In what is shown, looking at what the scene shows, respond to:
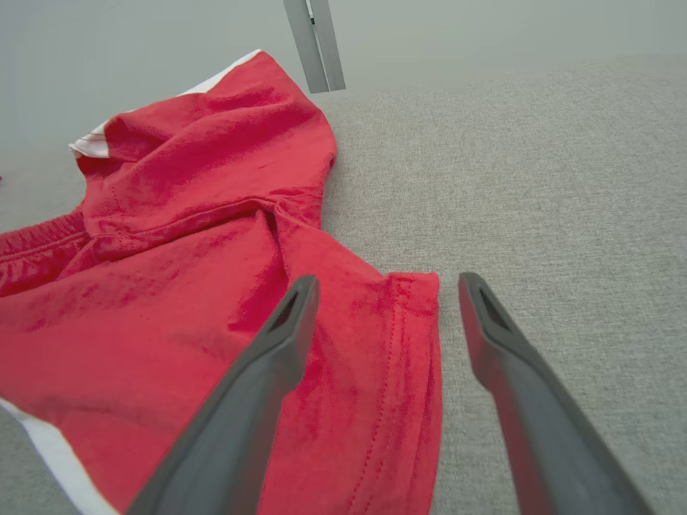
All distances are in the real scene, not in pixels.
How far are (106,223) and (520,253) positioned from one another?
21.5 centimetres

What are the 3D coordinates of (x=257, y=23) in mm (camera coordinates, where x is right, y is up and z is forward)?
(-155, 422, 642)

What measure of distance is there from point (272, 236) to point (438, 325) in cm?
9.4

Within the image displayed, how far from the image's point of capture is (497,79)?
0.33 m

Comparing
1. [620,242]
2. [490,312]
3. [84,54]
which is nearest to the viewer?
[490,312]

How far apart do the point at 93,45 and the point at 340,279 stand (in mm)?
857

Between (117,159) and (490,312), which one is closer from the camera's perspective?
(490,312)

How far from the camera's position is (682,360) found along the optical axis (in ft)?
0.41

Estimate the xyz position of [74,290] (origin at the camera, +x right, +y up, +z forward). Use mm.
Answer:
(-136, -17, 188)

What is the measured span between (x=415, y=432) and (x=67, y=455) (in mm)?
150

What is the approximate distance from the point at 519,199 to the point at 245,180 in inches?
6.30

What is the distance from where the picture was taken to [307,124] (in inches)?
10.54

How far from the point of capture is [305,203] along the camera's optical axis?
0.625 feet

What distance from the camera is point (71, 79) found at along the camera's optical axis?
2.519 ft

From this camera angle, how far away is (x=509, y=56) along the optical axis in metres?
0.60

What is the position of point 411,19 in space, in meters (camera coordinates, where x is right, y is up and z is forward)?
(0.117, 0.409, 0.589)

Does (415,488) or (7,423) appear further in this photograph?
(7,423)

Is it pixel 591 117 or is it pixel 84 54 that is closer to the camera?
pixel 591 117

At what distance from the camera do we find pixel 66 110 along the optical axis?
2.696 feet

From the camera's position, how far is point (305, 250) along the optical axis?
0.16 m

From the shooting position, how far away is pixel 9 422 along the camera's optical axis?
0.590 ft

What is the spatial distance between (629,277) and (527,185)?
0.256 ft

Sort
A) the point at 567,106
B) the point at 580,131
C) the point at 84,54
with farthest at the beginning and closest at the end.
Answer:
the point at 84,54 > the point at 567,106 > the point at 580,131
